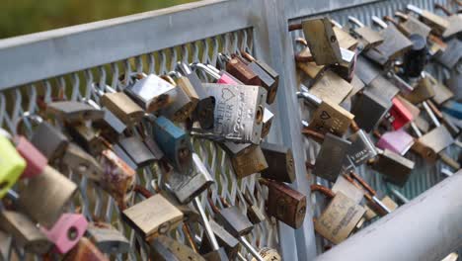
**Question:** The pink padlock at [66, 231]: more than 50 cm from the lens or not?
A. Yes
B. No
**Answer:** A

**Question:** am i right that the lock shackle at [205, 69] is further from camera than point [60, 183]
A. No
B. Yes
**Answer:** B

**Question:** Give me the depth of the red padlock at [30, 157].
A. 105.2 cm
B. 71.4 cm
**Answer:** A

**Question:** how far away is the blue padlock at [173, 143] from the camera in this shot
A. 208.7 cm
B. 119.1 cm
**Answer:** B

